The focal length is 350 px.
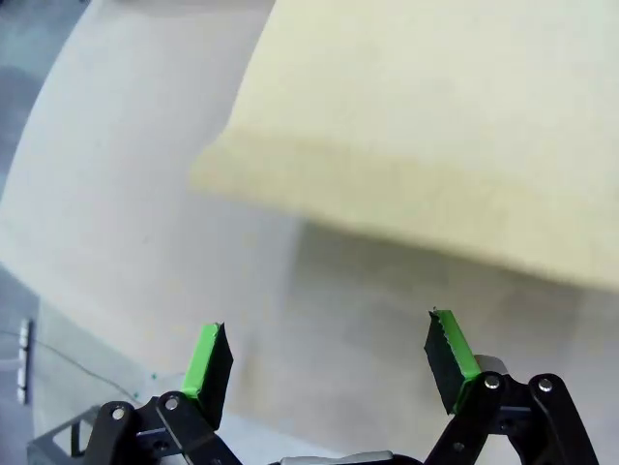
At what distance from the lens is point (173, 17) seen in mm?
235

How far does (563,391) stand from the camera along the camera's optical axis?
0.076m

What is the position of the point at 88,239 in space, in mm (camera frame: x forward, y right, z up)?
(225, -164, -2)

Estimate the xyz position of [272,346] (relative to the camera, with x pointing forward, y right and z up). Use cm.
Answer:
(18.7, -2.1, -6.0)

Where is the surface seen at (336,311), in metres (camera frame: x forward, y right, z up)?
(0.183, 0.014, -0.039)

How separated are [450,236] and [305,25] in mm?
74

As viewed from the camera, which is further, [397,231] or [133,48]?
[133,48]

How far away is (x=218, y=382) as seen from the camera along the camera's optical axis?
0.379 ft

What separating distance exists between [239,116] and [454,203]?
0.190 ft

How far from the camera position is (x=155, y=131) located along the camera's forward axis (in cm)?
22.3

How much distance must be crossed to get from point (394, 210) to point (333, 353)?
133 millimetres

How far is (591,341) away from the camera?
150mm

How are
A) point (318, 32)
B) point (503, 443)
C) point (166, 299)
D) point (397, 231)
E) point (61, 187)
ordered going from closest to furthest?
point (397, 231) < point (318, 32) < point (503, 443) < point (166, 299) < point (61, 187)

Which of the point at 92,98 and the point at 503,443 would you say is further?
the point at 92,98

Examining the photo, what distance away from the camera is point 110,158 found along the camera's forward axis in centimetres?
22.9

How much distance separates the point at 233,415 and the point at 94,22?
1.238 feet

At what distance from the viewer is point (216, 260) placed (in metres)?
0.200

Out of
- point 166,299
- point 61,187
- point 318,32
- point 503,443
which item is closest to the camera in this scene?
point 318,32

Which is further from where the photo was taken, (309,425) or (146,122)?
(146,122)

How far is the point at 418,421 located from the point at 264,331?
9.9cm

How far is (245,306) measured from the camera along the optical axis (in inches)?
7.62

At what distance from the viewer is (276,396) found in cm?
18.3

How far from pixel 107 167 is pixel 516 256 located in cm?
26.1
